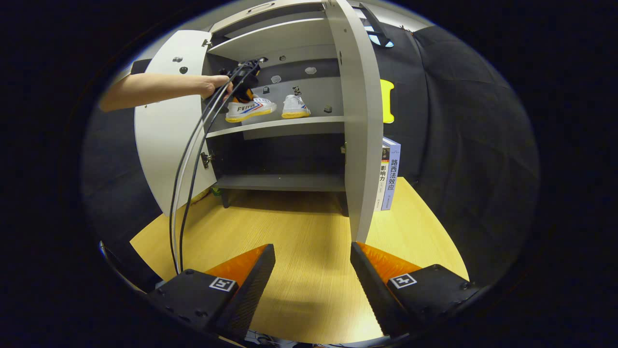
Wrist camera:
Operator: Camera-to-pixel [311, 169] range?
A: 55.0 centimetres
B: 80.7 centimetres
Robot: A
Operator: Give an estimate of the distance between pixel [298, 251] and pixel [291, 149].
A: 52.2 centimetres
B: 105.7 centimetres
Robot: A
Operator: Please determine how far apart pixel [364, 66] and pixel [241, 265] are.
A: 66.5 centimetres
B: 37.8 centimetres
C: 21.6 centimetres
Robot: C
